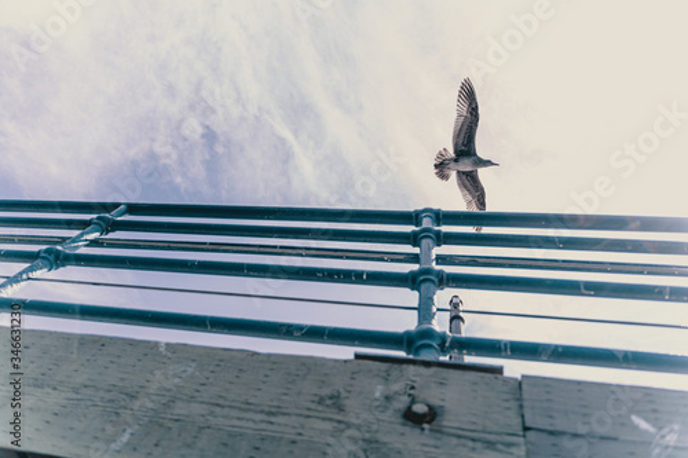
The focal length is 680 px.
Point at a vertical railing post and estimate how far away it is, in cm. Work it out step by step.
Location: (427, 288)
Edges: (427, 208), (427, 358)
Apparent size = 358 - 208 = 150 px
True size ≈ 48.1 cm
Distance from the camera = focal length * true size / apparent size = 680 * 48.1 / 150 = 218.1 cm
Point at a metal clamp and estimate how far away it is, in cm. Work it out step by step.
Location: (425, 341)
Edges: (403, 340), (450, 340)
Apparent size = 450 - 403 = 47 px
True size ≈ 12.5 cm
Distance from the camera = focal length * true size / apparent size = 680 * 12.5 / 47 = 180.9 cm
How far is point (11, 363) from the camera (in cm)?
153.1
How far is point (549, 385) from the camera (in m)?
1.42
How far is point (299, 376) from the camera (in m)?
1.47
